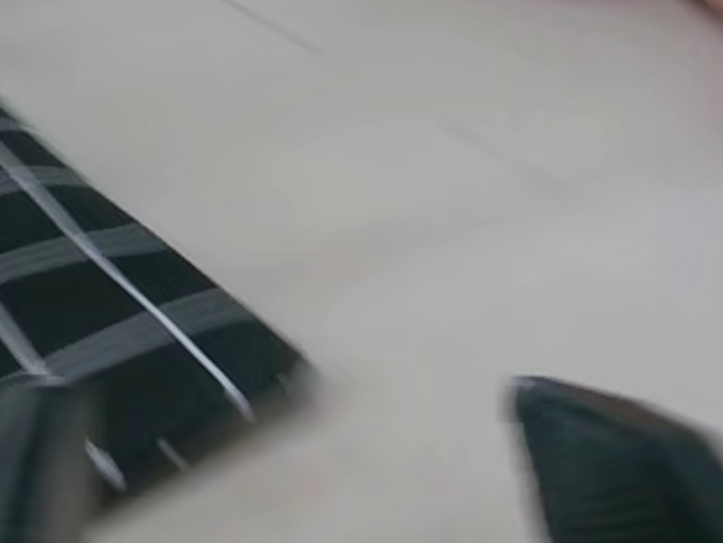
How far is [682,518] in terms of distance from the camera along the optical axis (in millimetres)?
74

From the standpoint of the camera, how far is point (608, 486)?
0.084 metres

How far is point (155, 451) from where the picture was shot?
0.191 m

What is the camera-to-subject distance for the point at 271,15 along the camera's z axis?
41.9 cm

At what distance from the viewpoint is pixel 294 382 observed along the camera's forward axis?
0.719 ft

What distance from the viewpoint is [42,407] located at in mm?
77

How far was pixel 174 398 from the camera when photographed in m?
0.201

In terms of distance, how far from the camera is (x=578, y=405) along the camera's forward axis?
0.093 metres
